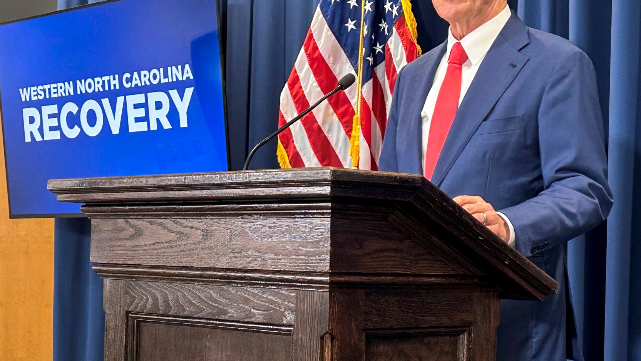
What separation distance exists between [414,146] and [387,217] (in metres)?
0.72

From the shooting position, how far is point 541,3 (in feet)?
7.64

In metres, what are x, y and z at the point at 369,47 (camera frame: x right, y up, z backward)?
(0.16, 0.43, -2.74)

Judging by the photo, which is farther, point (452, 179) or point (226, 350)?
point (452, 179)

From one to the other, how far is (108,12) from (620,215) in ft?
6.88

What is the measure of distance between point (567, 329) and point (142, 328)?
2.65 ft

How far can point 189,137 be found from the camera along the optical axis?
121 inches

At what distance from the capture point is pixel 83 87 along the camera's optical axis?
3.37m

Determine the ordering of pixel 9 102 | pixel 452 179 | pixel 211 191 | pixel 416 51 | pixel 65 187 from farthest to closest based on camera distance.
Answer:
1. pixel 9 102
2. pixel 416 51
3. pixel 452 179
4. pixel 65 187
5. pixel 211 191

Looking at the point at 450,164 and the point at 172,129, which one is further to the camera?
the point at 172,129

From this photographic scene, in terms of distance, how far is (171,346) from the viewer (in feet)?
3.52

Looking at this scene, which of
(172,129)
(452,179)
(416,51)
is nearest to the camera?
(452,179)

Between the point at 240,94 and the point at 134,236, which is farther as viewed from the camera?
the point at 240,94

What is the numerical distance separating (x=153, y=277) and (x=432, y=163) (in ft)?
2.30

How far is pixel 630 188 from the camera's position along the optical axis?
6.80ft

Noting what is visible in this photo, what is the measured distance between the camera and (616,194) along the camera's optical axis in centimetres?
208

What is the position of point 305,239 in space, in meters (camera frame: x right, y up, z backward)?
(-0.02, -0.07, -0.93)

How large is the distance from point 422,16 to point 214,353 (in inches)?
73.7

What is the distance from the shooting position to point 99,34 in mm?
3308

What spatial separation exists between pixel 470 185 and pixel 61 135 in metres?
2.36

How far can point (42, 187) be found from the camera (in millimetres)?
3561

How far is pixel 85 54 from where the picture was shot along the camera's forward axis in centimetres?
335

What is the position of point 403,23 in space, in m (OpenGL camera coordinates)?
(0.26, 0.49, -2.63)
